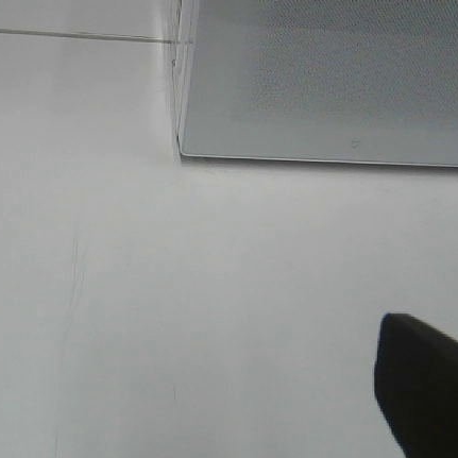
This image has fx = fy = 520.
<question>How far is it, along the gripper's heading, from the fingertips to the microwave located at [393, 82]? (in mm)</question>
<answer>Looks like 397 mm.</answer>
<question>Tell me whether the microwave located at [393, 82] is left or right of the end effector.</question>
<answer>My answer: right.</answer>
